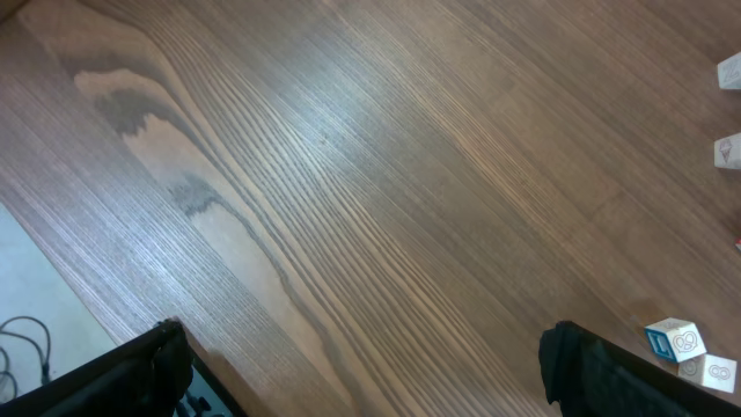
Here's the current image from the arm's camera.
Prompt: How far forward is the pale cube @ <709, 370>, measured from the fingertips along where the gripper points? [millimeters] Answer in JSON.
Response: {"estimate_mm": 182}

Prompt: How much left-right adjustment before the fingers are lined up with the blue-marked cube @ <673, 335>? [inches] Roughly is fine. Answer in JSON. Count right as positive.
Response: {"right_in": 11}

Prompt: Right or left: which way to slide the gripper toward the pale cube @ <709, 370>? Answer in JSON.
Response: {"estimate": "right"}

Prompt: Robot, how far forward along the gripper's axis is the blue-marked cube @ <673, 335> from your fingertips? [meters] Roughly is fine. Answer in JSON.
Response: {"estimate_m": 0.20}

